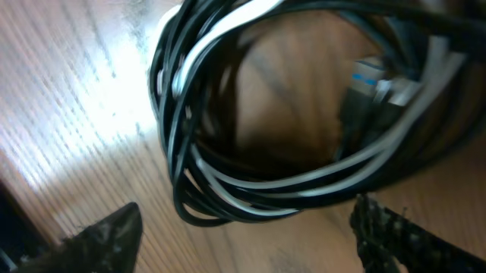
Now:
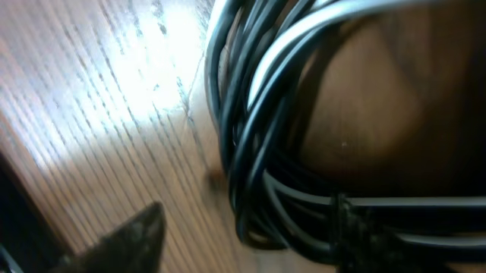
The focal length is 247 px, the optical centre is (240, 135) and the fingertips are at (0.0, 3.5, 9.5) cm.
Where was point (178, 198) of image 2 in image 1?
[140, 195]
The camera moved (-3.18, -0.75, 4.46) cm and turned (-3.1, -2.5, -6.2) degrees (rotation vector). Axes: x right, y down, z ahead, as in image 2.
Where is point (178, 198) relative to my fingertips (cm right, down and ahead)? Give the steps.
In image 1: (140, 195)
Lens distortion: small
Without the rotation = (140, 195) rotated by (3.1, 2.5, 6.2) degrees = (148, 170)
Disparity in x = 148 - 178 = -30 px
Pixels from centre = 148 - 240 = -92 px
Depth = (focal length * move right - pixels from centre * move ahead) / disparity = (247 * (-3.18) - (-92) * 4.46) / (-30) = (-785.46 - (-410.32)) / (-30) = -375.14 / (-30) = 12.5 cm
Right of the camera = (x - centre x) * depth / focal length = (178 - 240) * 12.5 / 247 = -3.1 cm
Down from the camera = (y - centre y) * depth / focal length = (198 - 135) * 12.5 / 247 = 3.2 cm
Offset = (right, down, depth) - fingertips = (-3.1, 3.2, 12.5) - (0.0, 3.5, 9.5) = (-3.1, -0.3, 3.0) cm
Between the fingers? no
